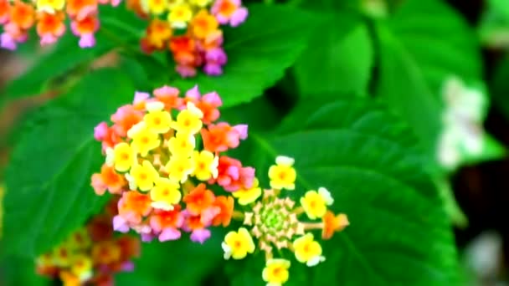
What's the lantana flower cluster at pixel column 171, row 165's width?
about 3.2 cm
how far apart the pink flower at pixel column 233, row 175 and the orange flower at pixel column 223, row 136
about 0.9 cm
